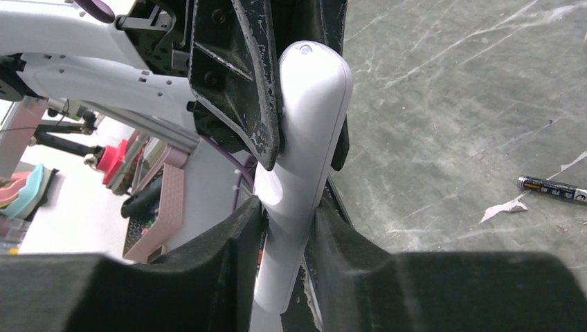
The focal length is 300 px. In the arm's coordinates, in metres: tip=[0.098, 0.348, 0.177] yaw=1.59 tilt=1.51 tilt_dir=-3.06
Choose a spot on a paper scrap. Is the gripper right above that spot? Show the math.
Paper scrap: pixel (502, 207)
Where the gripper would land: (287, 202)
Gap right in the image ~ 0.064 m
Gap up in the image ~ 0.036 m
Image right, in the arm's axes = (cos(yaw), sin(yaw)) = (cos(1.59), sin(1.59)) = (-0.019, 1.000)
Image up, in the arm's axes = (-sin(yaw), cos(yaw)) = (-1.000, -0.019)
Move = gap right * image right + gap up * image up = 0.064 * (-0.019, 1.000) + 0.036 * (-1.000, -0.019) = (-0.037, 0.063) m
Target = tip + move = (0.098, 0.348) + (-0.037, 0.063) = (0.061, 0.411) m
Distance to move = sqrt((-0.037)**2 + 0.063**2) = 0.073 m
Lined up (within 0.02 m)? 0.073 >= 0.02, so no
